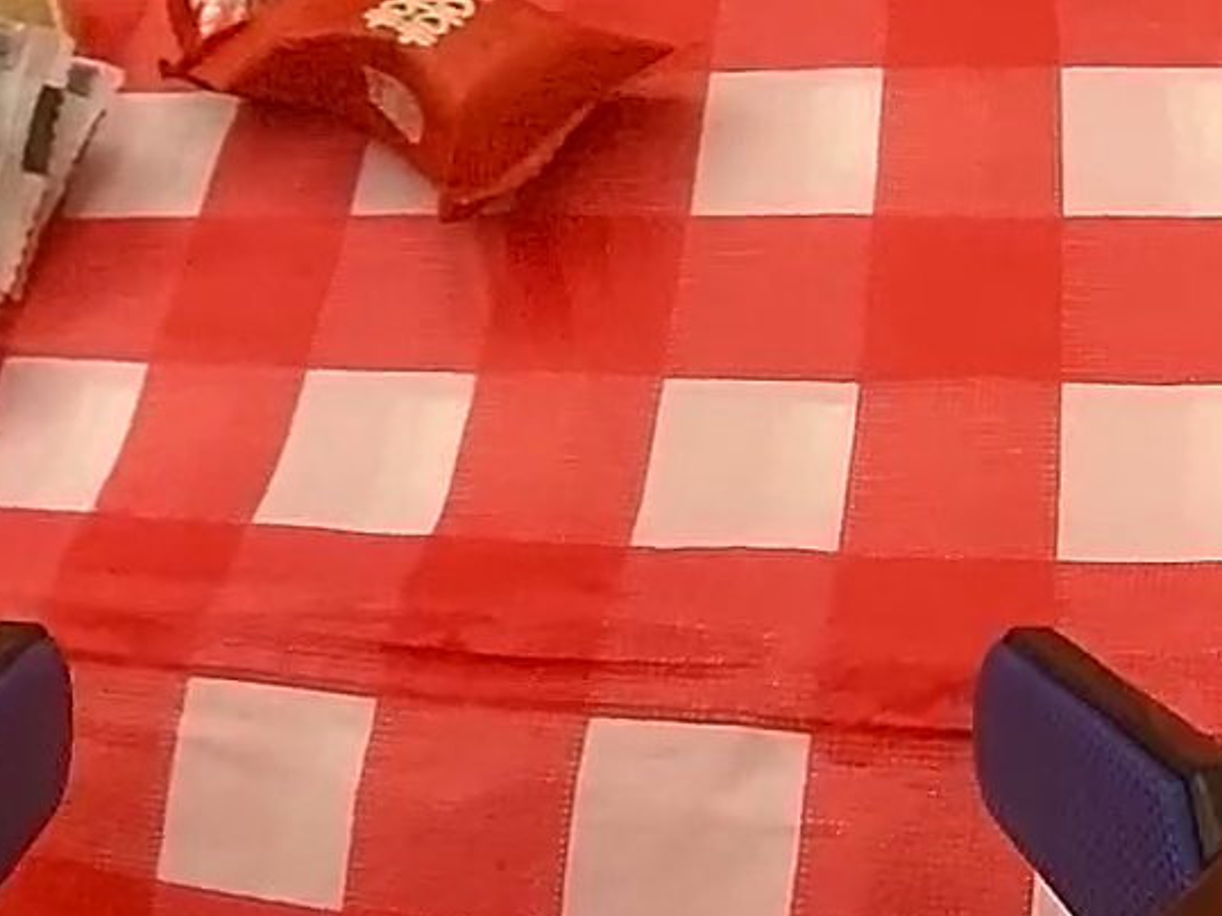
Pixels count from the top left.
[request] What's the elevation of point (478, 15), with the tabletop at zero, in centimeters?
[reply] 2.4 cm
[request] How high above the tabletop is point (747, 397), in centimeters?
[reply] 0.0 cm
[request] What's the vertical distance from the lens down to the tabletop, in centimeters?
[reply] 19.6 cm
